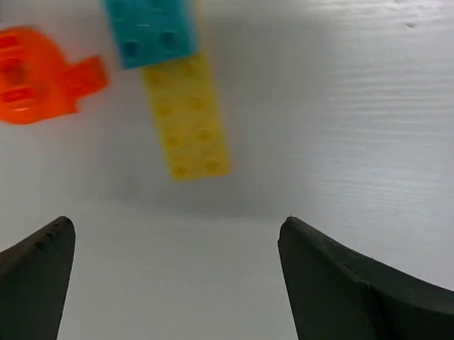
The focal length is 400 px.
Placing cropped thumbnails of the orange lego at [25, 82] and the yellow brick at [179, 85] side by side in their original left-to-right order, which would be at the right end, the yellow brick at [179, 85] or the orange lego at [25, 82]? the yellow brick
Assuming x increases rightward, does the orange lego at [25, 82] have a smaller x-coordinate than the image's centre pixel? yes
